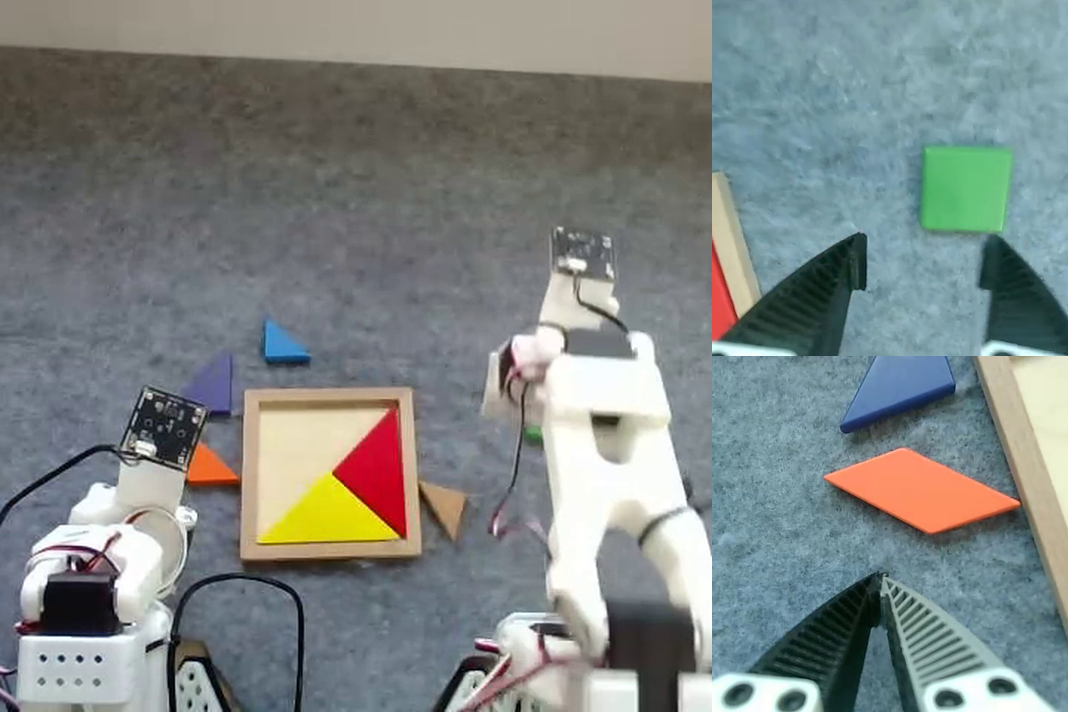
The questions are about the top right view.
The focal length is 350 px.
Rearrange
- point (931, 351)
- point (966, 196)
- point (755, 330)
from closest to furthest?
point (755, 330), point (966, 196), point (931, 351)

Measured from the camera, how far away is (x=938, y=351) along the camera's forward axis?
0.572 ft

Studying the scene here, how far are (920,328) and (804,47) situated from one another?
0.461ft

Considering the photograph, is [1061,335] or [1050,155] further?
[1050,155]

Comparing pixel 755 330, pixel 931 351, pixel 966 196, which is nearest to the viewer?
pixel 755 330

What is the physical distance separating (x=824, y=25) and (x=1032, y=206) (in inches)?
4.69

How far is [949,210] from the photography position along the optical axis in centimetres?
14.9

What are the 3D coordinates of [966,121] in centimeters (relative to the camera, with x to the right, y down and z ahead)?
(3.3, -2.4, 15.1)

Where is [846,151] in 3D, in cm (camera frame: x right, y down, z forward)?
(-2.0, -1.2, 15.7)

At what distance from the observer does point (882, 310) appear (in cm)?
17.1

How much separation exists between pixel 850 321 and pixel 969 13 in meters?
0.150

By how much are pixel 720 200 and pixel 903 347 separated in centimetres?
11.2

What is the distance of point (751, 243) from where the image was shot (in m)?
0.168

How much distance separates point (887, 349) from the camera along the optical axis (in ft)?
0.575

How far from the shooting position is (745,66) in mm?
153

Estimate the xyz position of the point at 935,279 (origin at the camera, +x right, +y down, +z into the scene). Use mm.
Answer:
(21, 48, 166)

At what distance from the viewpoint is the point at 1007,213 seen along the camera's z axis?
0.158 metres

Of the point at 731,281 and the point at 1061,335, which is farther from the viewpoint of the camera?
the point at 731,281

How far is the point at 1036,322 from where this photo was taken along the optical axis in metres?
0.085

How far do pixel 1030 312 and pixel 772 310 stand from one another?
0.209 ft

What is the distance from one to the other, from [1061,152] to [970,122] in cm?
4.1

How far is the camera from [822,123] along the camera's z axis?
0.155m
